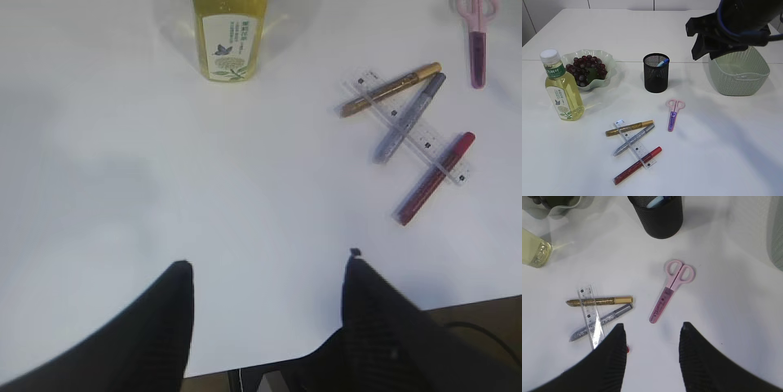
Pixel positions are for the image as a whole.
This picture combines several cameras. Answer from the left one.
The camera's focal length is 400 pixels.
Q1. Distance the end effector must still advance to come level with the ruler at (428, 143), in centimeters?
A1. 33.7cm in the pointing direction.

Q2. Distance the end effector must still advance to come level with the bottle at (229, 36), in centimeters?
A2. 26.3cm in the pointing direction.

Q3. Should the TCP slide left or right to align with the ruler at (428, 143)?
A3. For the ruler at (428, 143), it's right.

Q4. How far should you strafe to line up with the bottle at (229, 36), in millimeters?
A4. From here, 31mm left.

